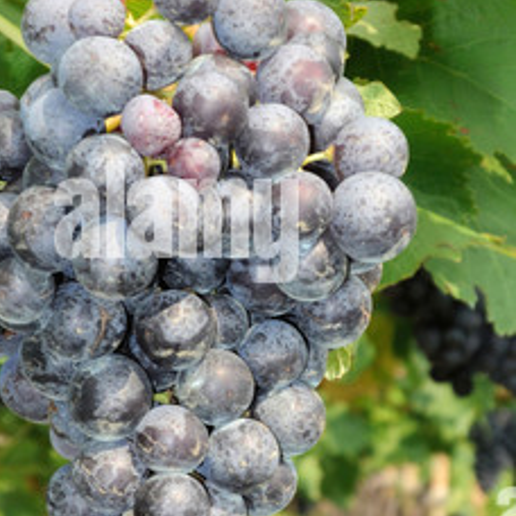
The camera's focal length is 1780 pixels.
Report the point-to-point distance between the single grape at pixel 374,218 and the grape bunch at pixel 161,263. I need it in millimeters. 45 mm
Report the depth value at the single grape at pixel 374,218. I need it in millimeters. 365 mm
From where this photo was taken, how far away is the point at 16,236? I need it in millimeters. 366 mm
I need to know if the point at 91,340 is closer than 300 mm to the camera. Write 1 for yes and 0 for no. 0
Is the separation between the grape bunch at pixel 161,263 and the camera under 150 mm? Write 1 for yes and 0 for no. 0
